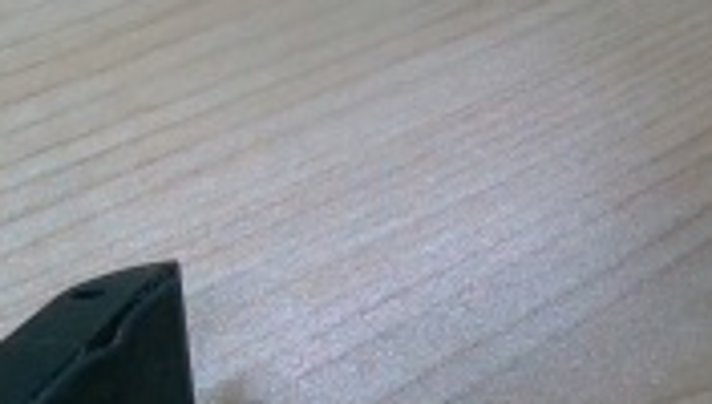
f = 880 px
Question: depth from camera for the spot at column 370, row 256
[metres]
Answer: 0.147 m

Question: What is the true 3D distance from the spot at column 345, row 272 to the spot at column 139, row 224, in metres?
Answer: 0.036 m

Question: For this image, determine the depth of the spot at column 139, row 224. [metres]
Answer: 0.152 m

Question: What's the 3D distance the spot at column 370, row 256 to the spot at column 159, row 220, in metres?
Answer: 0.036 m

